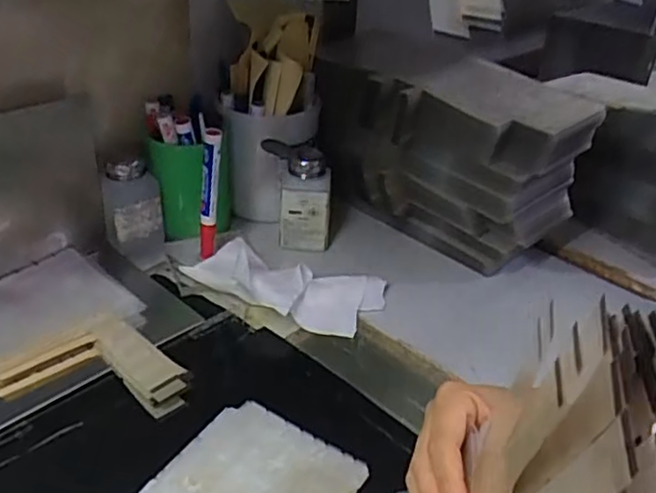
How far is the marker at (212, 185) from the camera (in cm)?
62.6
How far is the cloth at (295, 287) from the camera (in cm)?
61.2
